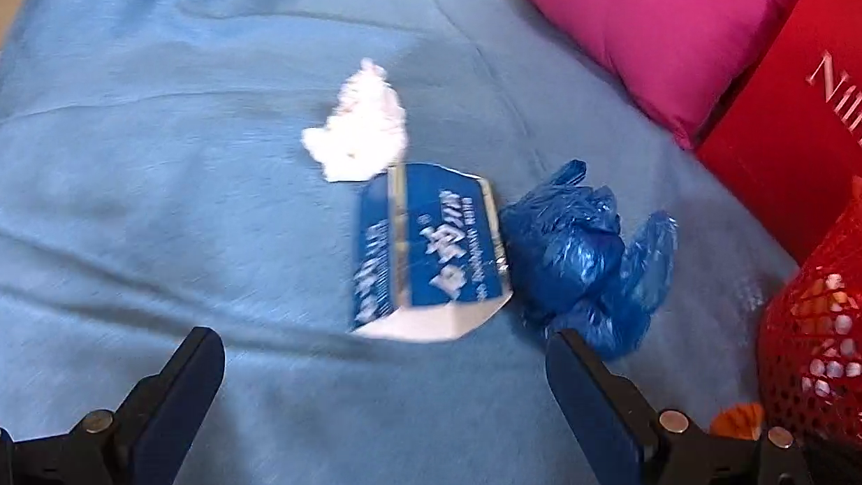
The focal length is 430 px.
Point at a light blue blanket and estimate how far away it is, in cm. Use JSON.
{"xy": [128, 191], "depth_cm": 24.2}
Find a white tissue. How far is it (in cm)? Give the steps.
Position in the image: (361, 137)
Endpoints: (311, 156), (397, 100)
Size in pixels = √((397 - 311)² + (156 - 100)²) = 103 px
Physical size ≈ 6.2 cm
Distance = focal length × physical size / size in pixels = 430 × 6.2 / 103 = 25.9 cm
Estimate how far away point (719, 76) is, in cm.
30.9
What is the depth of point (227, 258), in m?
0.226
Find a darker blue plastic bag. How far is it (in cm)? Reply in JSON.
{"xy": [575, 276], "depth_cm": 18.1}
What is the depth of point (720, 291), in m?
0.253
